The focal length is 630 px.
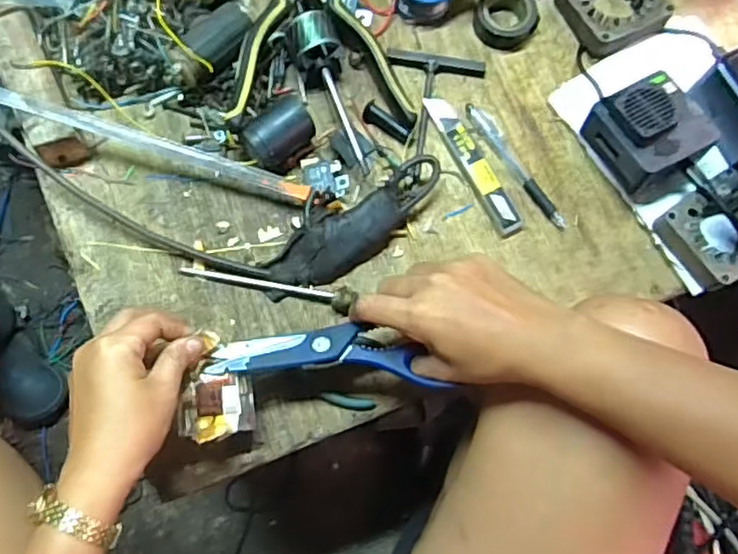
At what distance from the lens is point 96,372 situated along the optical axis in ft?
1.247

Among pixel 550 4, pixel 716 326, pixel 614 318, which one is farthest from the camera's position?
pixel 550 4

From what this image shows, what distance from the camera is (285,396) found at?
0.494 metres

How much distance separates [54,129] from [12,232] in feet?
1.371

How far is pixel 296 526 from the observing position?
763 mm

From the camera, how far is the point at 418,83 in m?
0.582

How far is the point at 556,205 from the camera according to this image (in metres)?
0.561

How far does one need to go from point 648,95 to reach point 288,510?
591mm

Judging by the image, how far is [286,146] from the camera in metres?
0.529

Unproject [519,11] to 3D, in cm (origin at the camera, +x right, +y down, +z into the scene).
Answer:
(13.0, -23.1, 60.1)

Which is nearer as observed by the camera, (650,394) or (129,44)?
(650,394)

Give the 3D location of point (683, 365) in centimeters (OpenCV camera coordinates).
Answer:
(17.7, 5.3, 37.2)

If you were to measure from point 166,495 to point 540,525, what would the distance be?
27.8 centimetres

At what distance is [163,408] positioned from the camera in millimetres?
393

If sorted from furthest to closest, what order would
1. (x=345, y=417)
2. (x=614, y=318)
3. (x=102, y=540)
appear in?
(x=345, y=417)
(x=614, y=318)
(x=102, y=540)

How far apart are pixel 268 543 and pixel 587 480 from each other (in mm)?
482

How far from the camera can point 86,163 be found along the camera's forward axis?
53.3cm

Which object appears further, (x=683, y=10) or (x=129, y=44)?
(x=683, y=10)

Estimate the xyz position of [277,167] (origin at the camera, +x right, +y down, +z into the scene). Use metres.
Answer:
(-0.079, -0.089, 0.533)

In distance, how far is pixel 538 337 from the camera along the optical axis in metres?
0.398

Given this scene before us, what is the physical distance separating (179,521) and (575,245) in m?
0.570

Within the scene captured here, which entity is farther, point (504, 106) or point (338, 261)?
point (504, 106)

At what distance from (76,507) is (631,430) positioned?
1.075 feet
